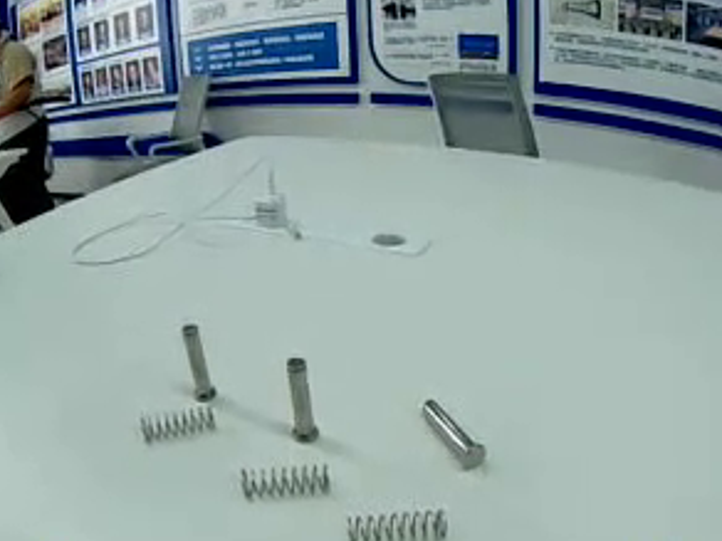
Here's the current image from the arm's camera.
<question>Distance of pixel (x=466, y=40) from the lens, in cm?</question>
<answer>209.7 centimetres.</answer>
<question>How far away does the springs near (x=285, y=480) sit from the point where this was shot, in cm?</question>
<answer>28.5 centimetres.</answer>
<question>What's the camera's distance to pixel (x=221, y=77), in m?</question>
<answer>2.768 metres.</answer>
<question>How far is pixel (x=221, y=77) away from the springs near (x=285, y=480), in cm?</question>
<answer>287.3 centimetres.</answer>
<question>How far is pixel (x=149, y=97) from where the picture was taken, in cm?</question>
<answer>308.6 centimetres.</answer>
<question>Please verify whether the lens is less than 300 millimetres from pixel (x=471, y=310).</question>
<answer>No.</answer>
